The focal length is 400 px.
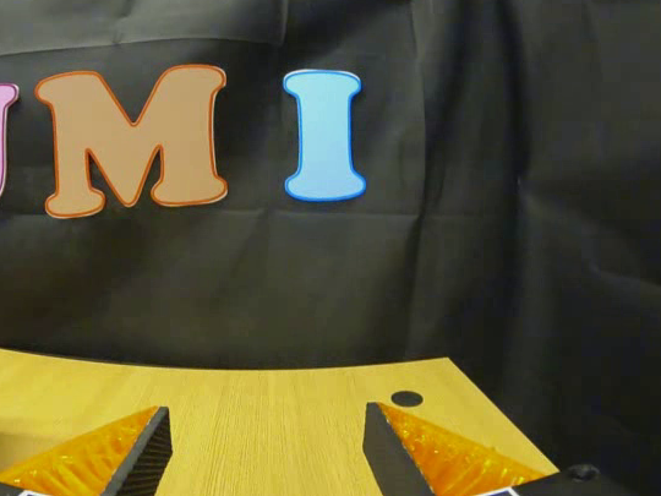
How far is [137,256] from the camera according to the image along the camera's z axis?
27.84 inches

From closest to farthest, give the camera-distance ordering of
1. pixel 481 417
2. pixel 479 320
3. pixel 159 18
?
pixel 481 417, pixel 159 18, pixel 479 320

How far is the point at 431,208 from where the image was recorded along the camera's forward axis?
2.706 ft

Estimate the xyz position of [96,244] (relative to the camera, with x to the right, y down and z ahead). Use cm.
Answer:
(-44.5, -1.4, 68.0)

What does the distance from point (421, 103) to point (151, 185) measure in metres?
0.58

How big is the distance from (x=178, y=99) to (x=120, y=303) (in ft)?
1.53

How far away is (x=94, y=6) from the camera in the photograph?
1.988ft

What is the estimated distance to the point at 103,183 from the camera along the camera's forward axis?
0.67 meters

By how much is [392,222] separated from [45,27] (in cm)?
89.0

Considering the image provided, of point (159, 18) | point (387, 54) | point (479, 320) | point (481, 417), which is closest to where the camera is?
point (481, 417)

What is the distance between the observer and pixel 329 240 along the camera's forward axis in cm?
78.6

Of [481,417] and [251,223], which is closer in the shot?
[481,417]

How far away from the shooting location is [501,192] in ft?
2.85

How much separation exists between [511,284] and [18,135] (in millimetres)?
1159

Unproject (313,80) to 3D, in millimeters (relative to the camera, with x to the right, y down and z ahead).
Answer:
(-20, -379, 742)

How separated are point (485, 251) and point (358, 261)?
0.31 m

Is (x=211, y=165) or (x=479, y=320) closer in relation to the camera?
(x=211, y=165)

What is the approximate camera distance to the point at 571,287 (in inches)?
30.72

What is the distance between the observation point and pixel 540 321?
2.759 feet

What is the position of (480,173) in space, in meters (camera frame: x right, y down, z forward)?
(0.339, -0.189, 0.846)

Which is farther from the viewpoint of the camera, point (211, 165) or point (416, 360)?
point (416, 360)

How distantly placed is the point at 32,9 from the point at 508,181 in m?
1.18

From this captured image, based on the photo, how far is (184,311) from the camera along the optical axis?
74.5cm
